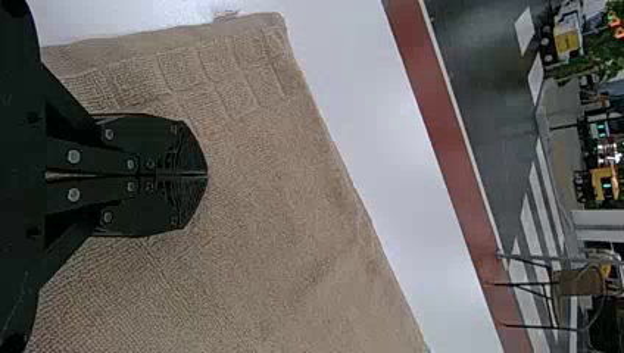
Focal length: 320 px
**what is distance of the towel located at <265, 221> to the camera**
235 mm

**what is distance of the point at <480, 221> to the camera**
2922 mm

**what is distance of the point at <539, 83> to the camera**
6249 mm

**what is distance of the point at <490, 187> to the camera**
3266 mm

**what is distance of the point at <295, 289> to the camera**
247 mm

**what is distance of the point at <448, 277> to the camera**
444 mm

